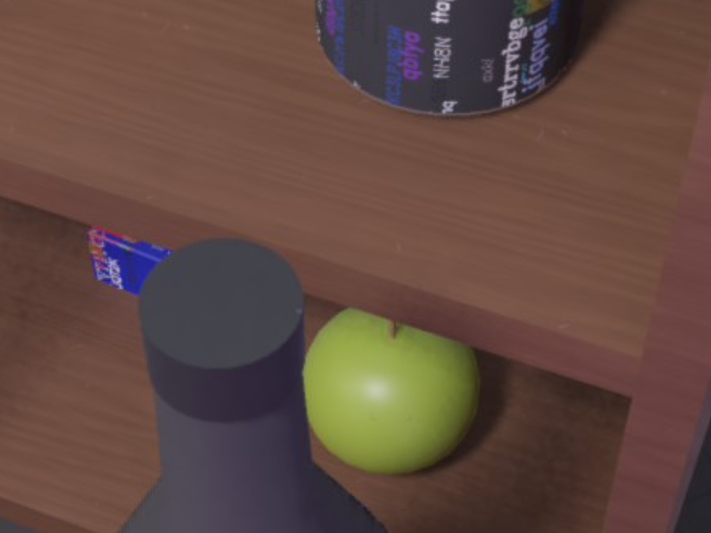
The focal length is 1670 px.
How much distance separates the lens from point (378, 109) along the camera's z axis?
45.7 centimetres

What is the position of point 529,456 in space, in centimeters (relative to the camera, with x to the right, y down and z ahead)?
(6.4, 7.0, 61.7)

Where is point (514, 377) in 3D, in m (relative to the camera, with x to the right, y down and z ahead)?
(0.061, 0.042, 0.640)

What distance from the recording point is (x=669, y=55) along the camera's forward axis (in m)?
0.47

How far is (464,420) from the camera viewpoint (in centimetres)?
58.6

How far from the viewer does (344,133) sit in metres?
0.45

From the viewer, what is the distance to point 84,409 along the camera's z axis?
62.9 cm

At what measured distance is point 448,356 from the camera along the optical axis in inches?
22.82

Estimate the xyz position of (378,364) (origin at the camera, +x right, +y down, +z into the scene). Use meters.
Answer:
(0.008, 0.033, 0.572)

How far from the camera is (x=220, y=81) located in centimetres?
46.3

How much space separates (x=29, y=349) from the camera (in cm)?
64.7

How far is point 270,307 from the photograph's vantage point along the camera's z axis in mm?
300
